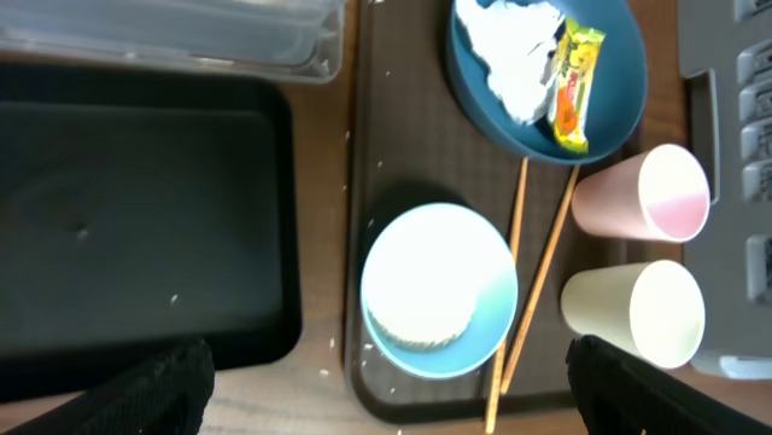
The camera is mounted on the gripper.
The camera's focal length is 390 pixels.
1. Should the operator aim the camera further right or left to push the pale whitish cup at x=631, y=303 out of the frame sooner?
left
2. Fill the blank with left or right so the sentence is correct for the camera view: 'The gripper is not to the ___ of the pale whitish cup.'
right
